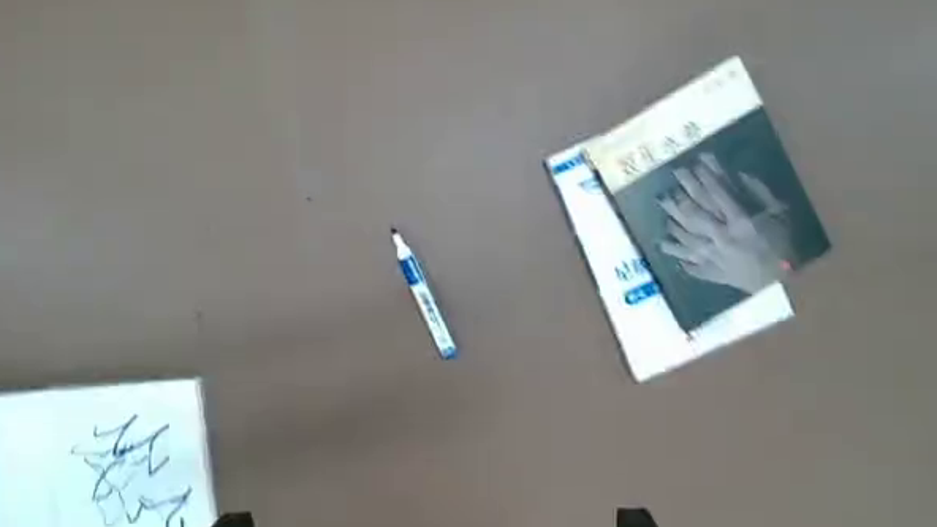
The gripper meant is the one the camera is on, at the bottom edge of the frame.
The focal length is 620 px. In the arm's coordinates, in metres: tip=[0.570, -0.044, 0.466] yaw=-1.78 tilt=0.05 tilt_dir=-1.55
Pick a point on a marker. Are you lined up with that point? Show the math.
Marker: pixel (407, 263)
Where the gripper would land: (445, 306)
Offset right in the image ≈ -0.036 m
Offset up in the image ≈ 0.044 m
Image right, in the arm's axes = (cos(yaw), sin(yaw)) = (cos(-1.78), sin(-1.78)) = (-0.208, -0.978)
Image up, in the arm's axes = (-sin(yaw), cos(yaw)) = (0.978, -0.208)
Move = offset right × image right + offset up × image up = -0.036 × (-0.208, -0.978) + 0.044 × (0.978, -0.208) = (0.051, 0.026) m
Target = tip + move = (0.570, -0.044) + (0.051, 0.026) = (0.621, -0.018) m
Length of the move = √(0.051² + 0.026²) = 0.057 m
Lined up (within 0.02 m)? 0.057 ≥ 0.02, so no
